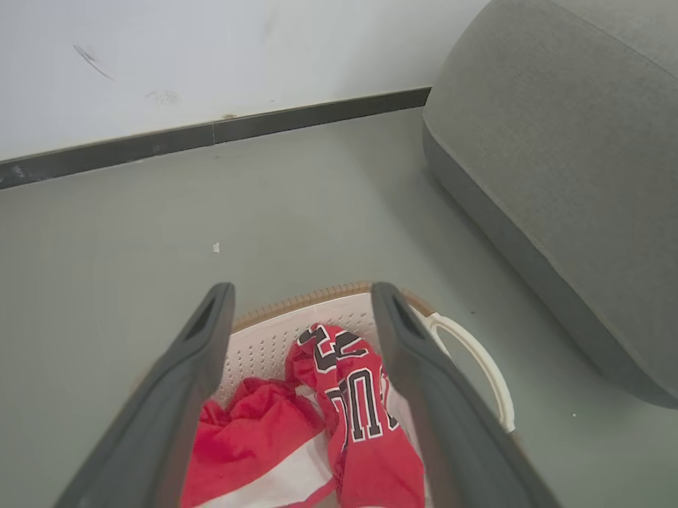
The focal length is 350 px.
<question>Compute the norm of the vector from pixel <275, 355> to the jersey @ <361, 410>. No need to be exact.</question>
<answer>~11 cm</answer>
<question>What's the camera depth reading for the jersey @ <361, 410>? No need to be exact.</question>
<answer>Its depth is about 30 cm.</answer>
<question>Estimate the camera's range to pixel <262, 342>. No need to be exact.</question>
<answer>The depth is 33 cm.</answer>
<question>Which is farther from the spot the photo was taken from, pixel <150, 122> or pixel <275, 355>?</question>
<answer>The more distant is pixel <150, 122>.</answer>
<question>So how far away from us is pixel <21, 67> in this picture? No need to be exact.</question>
<answer>Somewhere near 39 cm.</answer>
<question>Range to pixel <613, 148>? No need to be exact.</question>
<answer>Roughly 36 cm.</answer>
<question>Along the viewing direction, how far away is pixel <598, 234>? No need to be exact.</question>
<answer>About 40 cm from the camera.</answer>
<question>Quick one: depth of pixel <102, 326>? No need to be exact.</question>
<answer>The depth is 41 cm.</answer>
